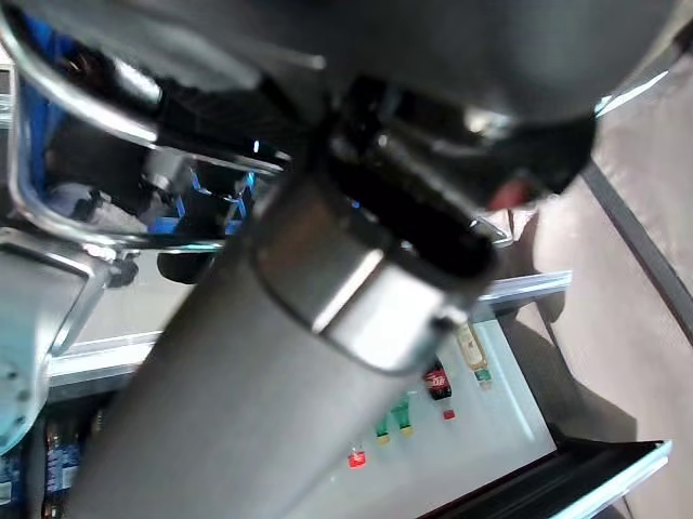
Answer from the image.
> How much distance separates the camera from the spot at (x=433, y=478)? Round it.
77 cm
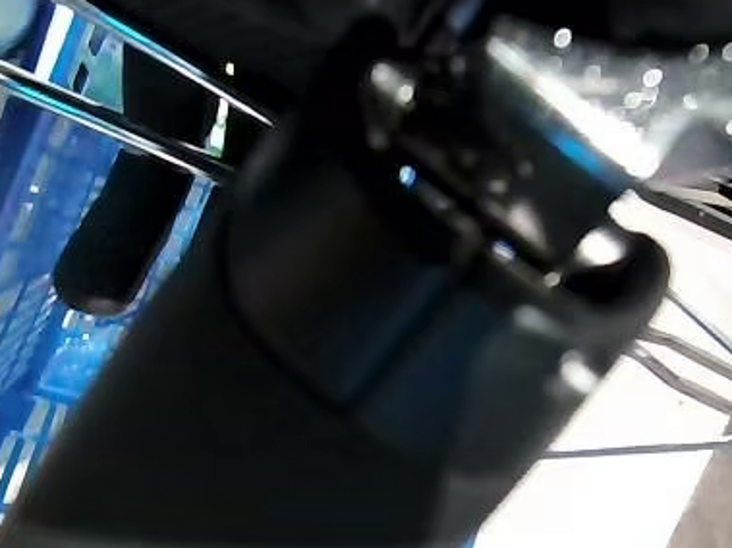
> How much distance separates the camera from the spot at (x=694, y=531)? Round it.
84 cm
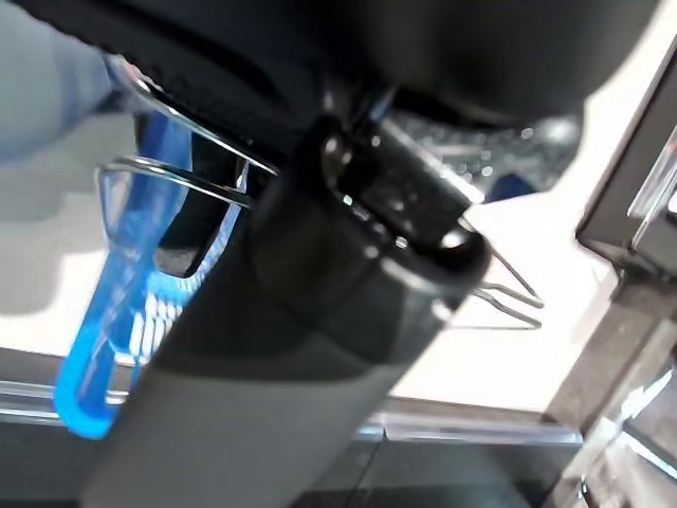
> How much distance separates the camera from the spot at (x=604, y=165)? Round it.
83 cm
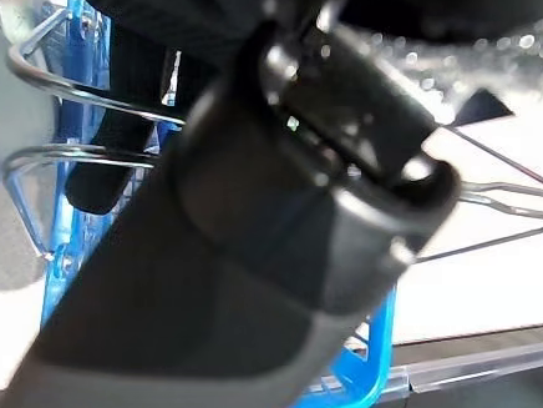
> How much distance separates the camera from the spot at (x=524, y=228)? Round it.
93 cm
